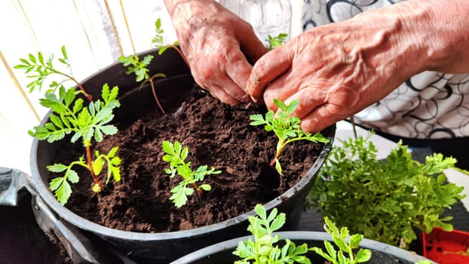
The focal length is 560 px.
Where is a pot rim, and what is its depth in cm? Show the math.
Location: (170, 234)
Edge pixels: (43, 198), (310, 180)
Span in the image = sqrt((310 - 43)^2 + (198 - 180)^2) = 268 px
Physical span: about 27.1 cm
Depth = focal length * physical span / span in the image = 560 * 27.1 / 268 = 56.6 cm
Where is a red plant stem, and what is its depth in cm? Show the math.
Location: (91, 165)
Edge pixels: (85, 143), (99, 187)
Span in the image = sqrt((99 - 85)^2 + (187 - 143)^2) = 46 px
Physical span: about 5.0 cm
Depth = focal length * physical span / span in the image = 560 * 5.0 / 46 = 60.9 cm
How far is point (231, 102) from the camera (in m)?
0.700
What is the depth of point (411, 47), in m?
0.600
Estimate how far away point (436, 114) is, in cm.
85.6
